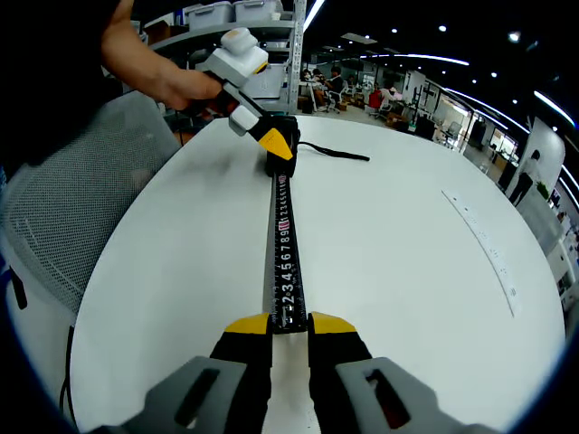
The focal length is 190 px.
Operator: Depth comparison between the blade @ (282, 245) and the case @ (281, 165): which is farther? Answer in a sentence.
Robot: Depth comparison of the blade @ (282, 245) and the case @ (281, 165): the farther is the case.
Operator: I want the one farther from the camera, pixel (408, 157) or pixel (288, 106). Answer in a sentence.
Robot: Comparing pixel (288, 106) and pixel (408, 157), the more distant object is pixel (288, 106).
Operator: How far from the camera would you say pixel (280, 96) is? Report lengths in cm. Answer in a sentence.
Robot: Measured from the camera, pixel (280, 96) is 108.6 centimetres away.
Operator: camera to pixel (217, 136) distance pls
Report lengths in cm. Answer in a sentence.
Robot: The camera is separated from pixel (217, 136) by 42.5 centimetres.
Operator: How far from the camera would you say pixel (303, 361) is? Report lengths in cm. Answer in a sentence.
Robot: Pixel (303, 361) is at a depth of 11.4 centimetres.
